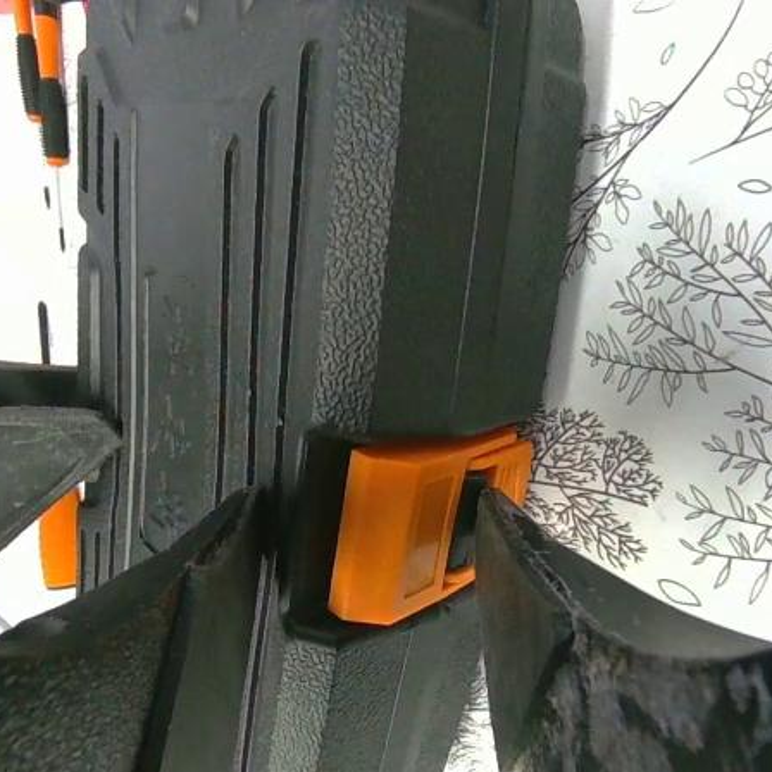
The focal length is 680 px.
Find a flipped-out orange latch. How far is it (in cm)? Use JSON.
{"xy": [402, 500], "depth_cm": 12.2}
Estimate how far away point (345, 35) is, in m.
0.108
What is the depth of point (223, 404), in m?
0.150
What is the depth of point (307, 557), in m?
0.131
